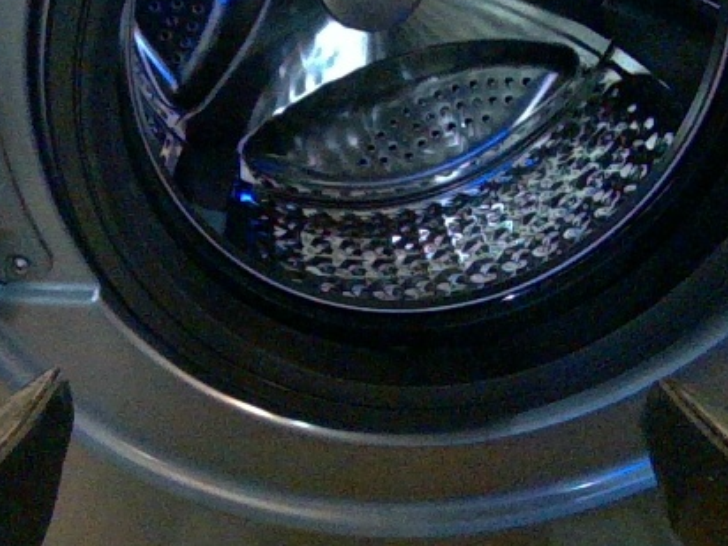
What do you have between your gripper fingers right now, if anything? Nothing, the gripper is empty.
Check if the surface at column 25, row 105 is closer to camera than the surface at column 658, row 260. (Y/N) Y
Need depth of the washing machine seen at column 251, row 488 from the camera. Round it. 42 centimeters
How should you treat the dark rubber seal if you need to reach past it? Move slowly through the middle of the opening so your fingers don't snag or tear the rubber.
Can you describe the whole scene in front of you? You are facing the open round doorway of a front-loading washing machine. Inside is a shiny metal drum with a textured wall and raised paddles dotted with holes, and no laundry is visible in the part you can see. A dark rubber seal and a grey front surround the opening, with your two fingertips at the lower left and right edges.
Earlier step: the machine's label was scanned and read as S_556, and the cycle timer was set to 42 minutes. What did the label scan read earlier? S_556
